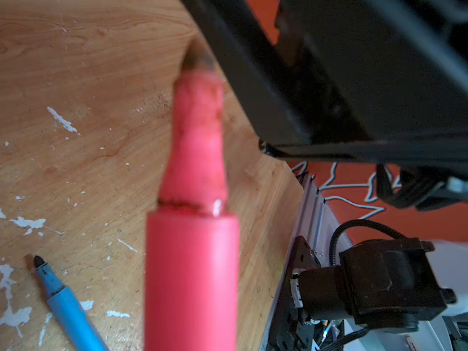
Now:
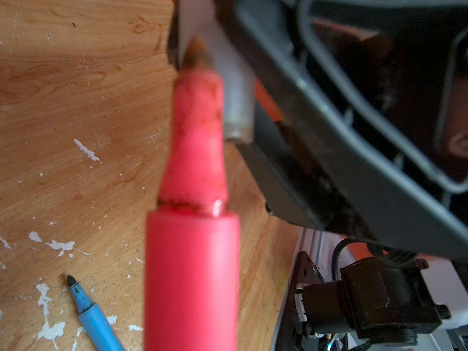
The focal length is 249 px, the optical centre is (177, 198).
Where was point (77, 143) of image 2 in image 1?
[51, 112]
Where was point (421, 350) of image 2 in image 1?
[417, 337]
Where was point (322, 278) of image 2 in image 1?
[319, 263]
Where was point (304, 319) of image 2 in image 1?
[299, 305]
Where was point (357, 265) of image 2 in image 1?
[358, 247]
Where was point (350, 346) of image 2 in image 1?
[346, 332]
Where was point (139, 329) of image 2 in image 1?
[118, 316]
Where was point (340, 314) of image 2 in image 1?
[337, 299]
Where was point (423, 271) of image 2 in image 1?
[428, 254]
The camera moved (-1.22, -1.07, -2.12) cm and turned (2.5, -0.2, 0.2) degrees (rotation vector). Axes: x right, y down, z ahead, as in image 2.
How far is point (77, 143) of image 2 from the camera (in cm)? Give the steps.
Same point in image 1: (51, 112)
Lens distortion: small, but non-square pixels can throw off triangulation
Estimated depth: about 23.7 cm
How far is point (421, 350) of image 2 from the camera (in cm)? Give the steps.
Same point in image 1: (417, 337)
Lens distortion: small, but non-square pixels can throw off triangulation
Estimated depth: about 60.1 cm
